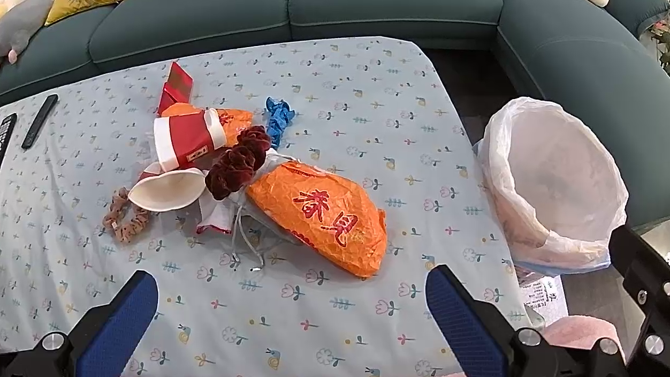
| distance from camera to the orange snack bag at (319, 205) | 32 centimetres. |
| the tan scrunchie camera range | 37 centimetres. |
| the orange snack bag at (319, 205) estimated length | 14 centimetres. |
| straight-line distance the tan scrunchie at (126, 232) to the orange snack bag at (319, 205) | 24 centimetres. |
